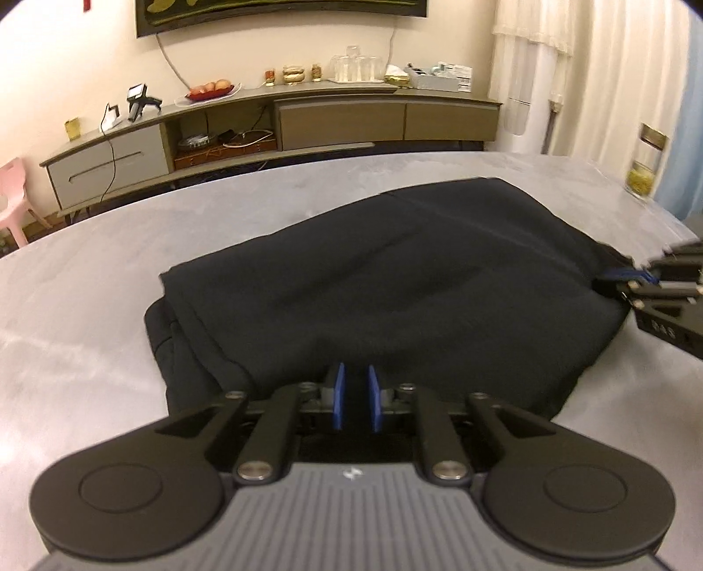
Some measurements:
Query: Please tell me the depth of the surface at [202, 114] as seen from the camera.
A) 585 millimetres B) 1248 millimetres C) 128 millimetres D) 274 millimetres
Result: B) 1248 millimetres
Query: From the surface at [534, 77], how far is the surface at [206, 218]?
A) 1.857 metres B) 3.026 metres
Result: A) 1.857 metres
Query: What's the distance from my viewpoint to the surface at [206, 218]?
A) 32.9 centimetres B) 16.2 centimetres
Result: A) 32.9 centimetres
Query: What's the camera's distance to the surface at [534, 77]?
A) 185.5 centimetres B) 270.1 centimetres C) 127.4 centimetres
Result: C) 127.4 centimetres
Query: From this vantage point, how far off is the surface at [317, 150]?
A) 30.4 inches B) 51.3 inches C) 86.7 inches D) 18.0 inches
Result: B) 51.3 inches
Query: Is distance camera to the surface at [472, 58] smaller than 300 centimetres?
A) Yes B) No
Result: A) Yes
